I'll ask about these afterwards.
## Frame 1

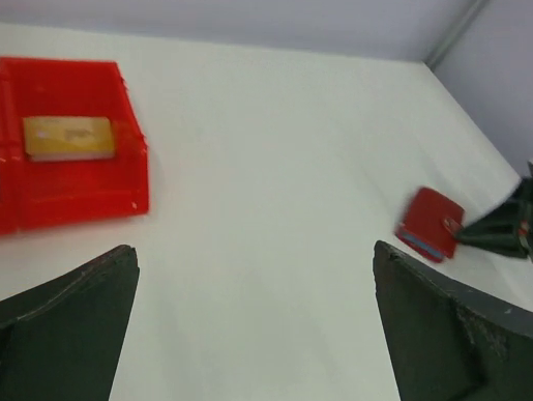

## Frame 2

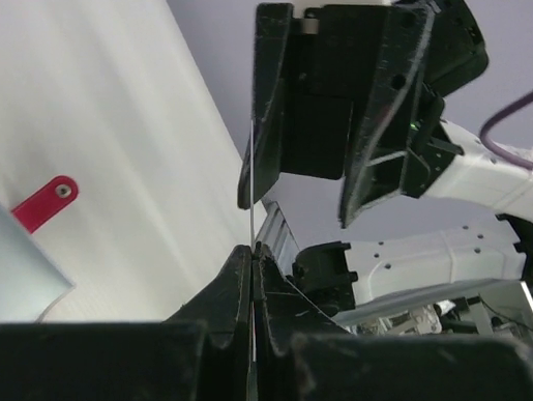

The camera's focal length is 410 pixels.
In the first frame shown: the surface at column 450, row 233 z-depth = 57.4 cm
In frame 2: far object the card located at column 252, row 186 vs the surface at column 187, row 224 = the surface at column 187, row 224
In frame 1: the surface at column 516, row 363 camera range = 6.7 cm
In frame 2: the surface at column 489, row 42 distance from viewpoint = 63.5 cm
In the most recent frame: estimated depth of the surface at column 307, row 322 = 8.0 cm
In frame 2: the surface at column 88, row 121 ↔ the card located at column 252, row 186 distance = 26.2 cm
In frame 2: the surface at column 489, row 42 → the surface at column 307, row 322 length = 70.4 cm
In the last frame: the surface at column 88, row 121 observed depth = 38.7 cm
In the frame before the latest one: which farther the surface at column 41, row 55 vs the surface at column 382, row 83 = the surface at column 382, row 83
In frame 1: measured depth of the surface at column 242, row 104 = 61.8 cm
